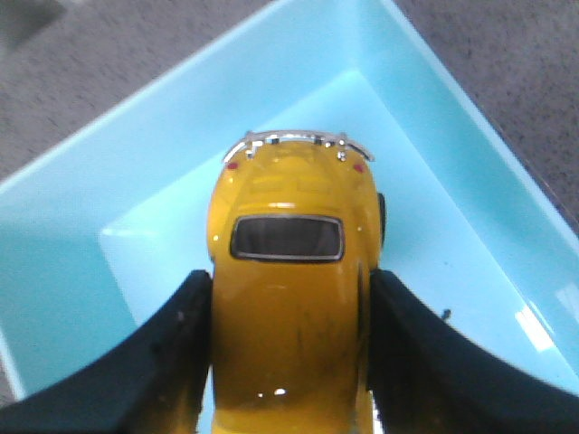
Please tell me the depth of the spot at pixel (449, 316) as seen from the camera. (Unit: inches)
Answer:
10.4 in
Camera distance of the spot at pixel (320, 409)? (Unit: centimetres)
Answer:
9.6 cm
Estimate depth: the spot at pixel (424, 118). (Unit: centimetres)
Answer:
24.3 cm
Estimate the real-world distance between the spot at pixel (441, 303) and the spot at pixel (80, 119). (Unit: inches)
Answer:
11.1 in
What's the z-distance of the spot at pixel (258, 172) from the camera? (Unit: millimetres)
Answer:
110 mm
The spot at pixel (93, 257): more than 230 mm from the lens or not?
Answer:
yes
